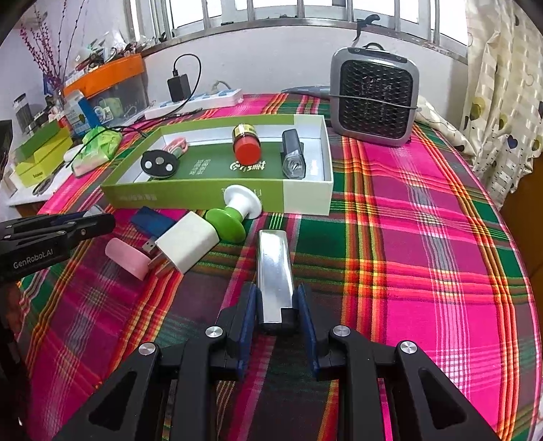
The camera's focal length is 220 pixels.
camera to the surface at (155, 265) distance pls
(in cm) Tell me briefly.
About 15.3 centimeters from the camera.

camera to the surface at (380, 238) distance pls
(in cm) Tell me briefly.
About 16.0 centimeters from the camera.

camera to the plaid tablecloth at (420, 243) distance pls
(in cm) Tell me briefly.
About 15.2 centimeters from the camera.

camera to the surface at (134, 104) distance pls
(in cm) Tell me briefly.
About 56.7 centimeters from the camera.

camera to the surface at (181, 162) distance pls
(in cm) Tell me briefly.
About 26.4 centimeters from the camera.

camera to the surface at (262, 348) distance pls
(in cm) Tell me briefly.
About 11.2 centimeters from the camera.

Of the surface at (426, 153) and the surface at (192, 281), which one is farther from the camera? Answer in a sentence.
The surface at (426, 153) lies farther out.

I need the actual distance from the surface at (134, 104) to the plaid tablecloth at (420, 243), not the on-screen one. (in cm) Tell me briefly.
About 82.5 centimeters apart.

